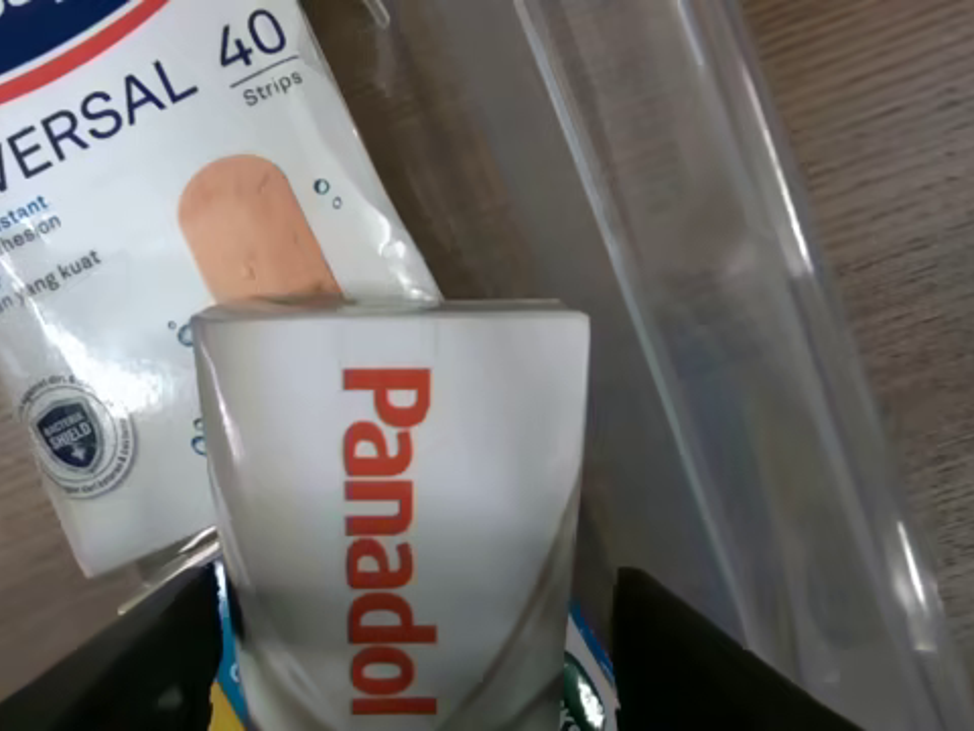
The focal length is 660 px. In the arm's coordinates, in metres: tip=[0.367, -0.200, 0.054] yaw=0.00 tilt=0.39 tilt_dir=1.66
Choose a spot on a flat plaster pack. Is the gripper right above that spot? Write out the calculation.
Flat plaster pack: at (76, 262)
Spot straight below the gripper: (413, 600)
Offset right in the picture ≈ -0.054 m
Offset up in the picture ≈ 0.049 m
Picture right, in the arm's axes = (cos(yaw), sin(yaw)) = (cos(0.00), sin(0.00)) = (1.000, 0.000)
Picture up, in the arm's axes = (-sin(yaw), cos(yaw)) = (0.000, 1.000)
Move = offset right * picture right + offset up * picture up = -0.054 * (1.000, 0.000) + 0.049 * (0.000, 1.000) = (-0.054, 0.049) m
Goal = tip + move = (0.367, -0.200) + (-0.054, 0.049) = (0.313, -0.151) m
Length of the move = sqrt((-0.054)^2 + 0.049^2) = 0.073 m
Lined up (within 0.02 m)? 0.073 >= 0.02, so no
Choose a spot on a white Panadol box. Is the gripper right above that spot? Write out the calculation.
White Panadol box: at (388, 528)
Spot straight below the gripper: (413, 600)
Offset right in the picture ≈ -0.002 m
Offset up in the picture ≈ 0.015 m
Picture right, in the arm's axes = (cos(yaw), sin(yaw)) = (cos(0.00), sin(0.00)) = (1.000, 0.000)
Picture up, in the arm's axes = (-sin(yaw), cos(yaw)) = (0.000, 1.000)
Move = offset right * picture right + offset up * picture up = -0.002 * (1.000, 0.000) + 0.015 * (0.000, 1.000) = (-0.002, 0.015) m
Goal = tip + move = (0.367, -0.200) + (-0.002, 0.015) = (0.365, -0.185) m
Length of the move = sqrt((-0.002)^2 + 0.015^2) = 0.015 m
Lined up (within 0.02 m)? 0.015 < 0.02, so yes
